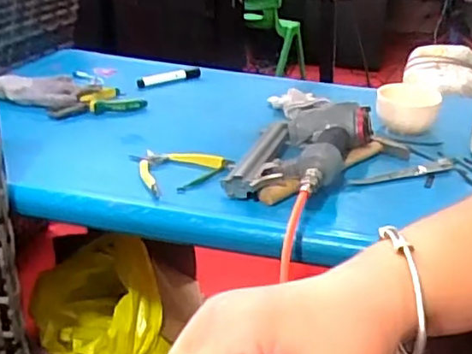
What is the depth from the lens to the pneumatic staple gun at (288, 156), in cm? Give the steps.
Edges: (226, 193), (368, 109)
True size across the line of sight ≈ 22.6 cm
Apparent size = √((368 - 226)² + (193 - 109)²) = 165 px
Focal length ≈ 590 px
Depth = focal length × true size / apparent size = 590 × 22.6 / 165 = 80.8 cm
